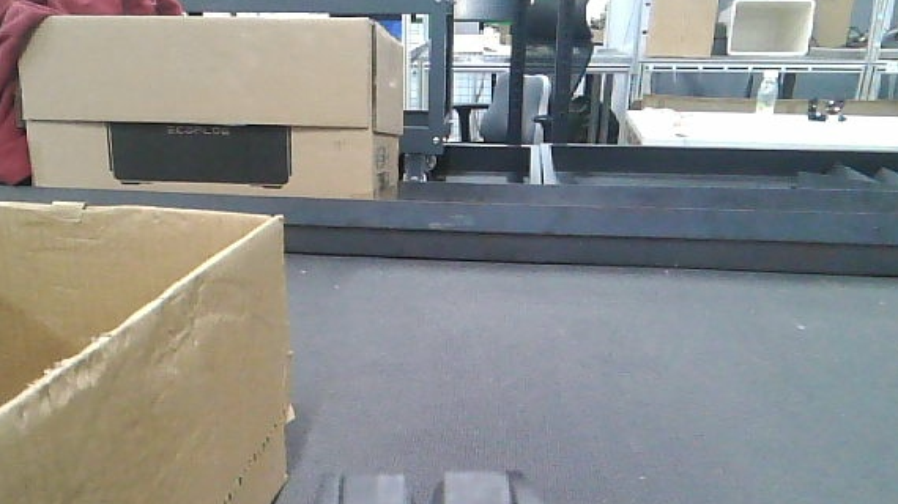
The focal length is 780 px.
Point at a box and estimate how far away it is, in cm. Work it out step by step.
Location: (192, 104)
Edge pixels: (24, 107), (402, 107)
Apparent size = 402 − 24 = 378 px
True size ≈ 48.3 cm
Distance from the camera = focal length × true size ÷ apparent size = 780 × 48.3 ÷ 378 = 99.7 cm
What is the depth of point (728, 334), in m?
0.773
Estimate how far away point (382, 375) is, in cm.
69.5
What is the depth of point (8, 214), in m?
0.508
